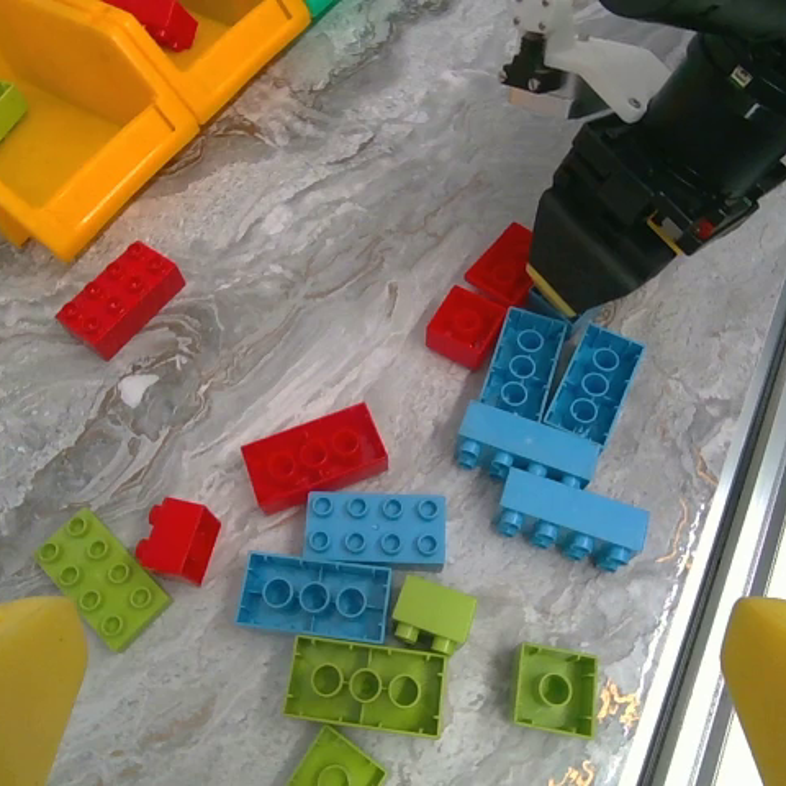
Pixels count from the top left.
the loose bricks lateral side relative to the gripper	Left
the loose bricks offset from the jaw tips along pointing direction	167 mm
